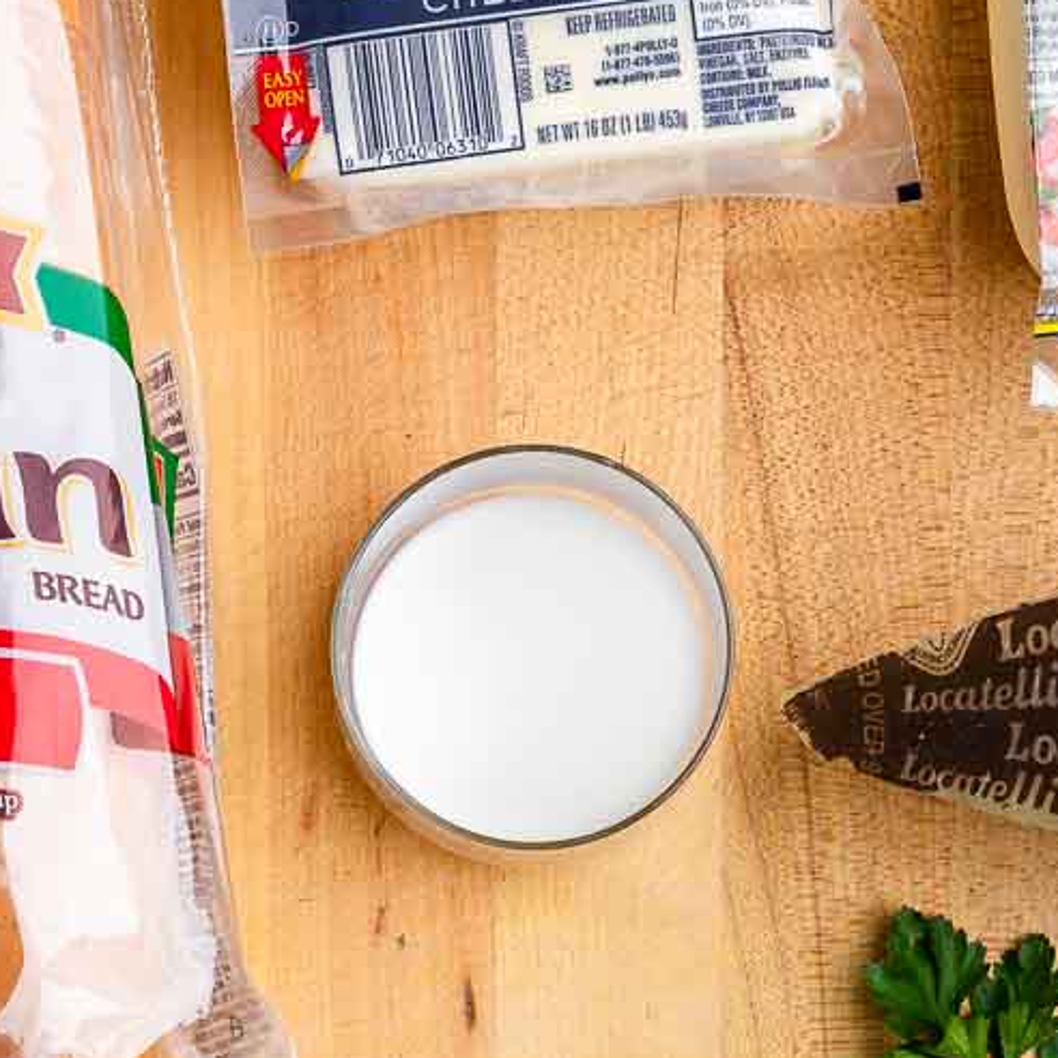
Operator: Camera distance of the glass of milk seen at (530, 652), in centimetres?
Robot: 77.1 cm.
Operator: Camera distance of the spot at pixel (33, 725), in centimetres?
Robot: 71.7 cm.
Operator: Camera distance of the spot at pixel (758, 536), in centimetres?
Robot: 79.8 cm.
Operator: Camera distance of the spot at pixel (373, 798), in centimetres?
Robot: 79.6 cm.
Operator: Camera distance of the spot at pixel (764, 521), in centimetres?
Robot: 79.9 cm.
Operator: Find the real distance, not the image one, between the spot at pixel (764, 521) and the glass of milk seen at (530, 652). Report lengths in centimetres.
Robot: 6.4 cm.
